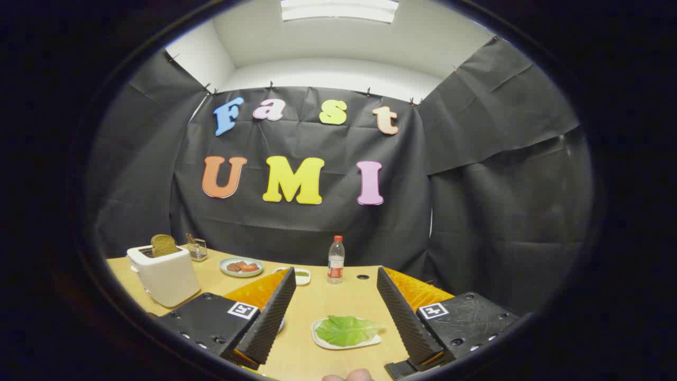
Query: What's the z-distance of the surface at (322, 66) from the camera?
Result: 119.8cm
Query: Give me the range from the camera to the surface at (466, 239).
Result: 69.8cm
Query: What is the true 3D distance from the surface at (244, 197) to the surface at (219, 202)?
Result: 18.7cm
